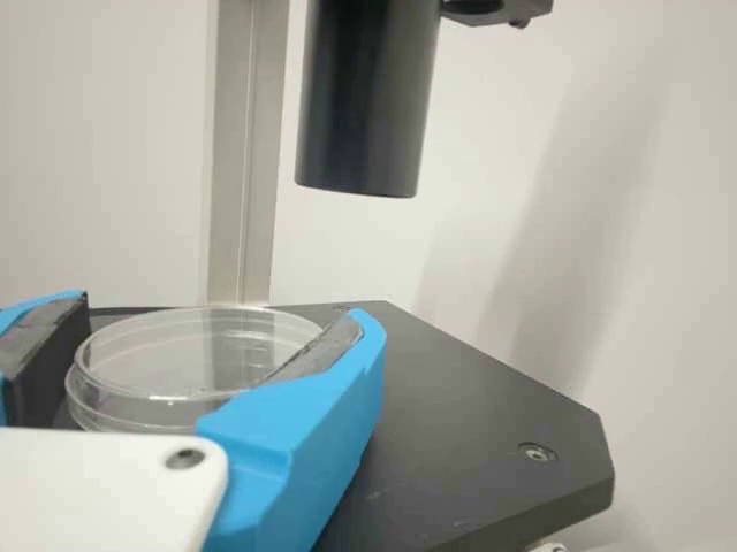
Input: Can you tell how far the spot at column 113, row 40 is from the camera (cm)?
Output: about 64.2 cm
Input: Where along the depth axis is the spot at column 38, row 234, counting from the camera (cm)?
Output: about 72.0 cm
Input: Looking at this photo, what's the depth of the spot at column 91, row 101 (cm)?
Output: about 66.5 cm
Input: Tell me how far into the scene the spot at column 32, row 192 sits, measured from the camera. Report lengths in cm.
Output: about 70.1 cm
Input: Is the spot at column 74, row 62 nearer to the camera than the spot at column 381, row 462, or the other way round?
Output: the spot at column 381, row 462
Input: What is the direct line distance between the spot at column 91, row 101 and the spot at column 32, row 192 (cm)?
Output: about 15.6 cm
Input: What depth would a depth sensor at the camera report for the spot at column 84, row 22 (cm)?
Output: about 63.4 cm
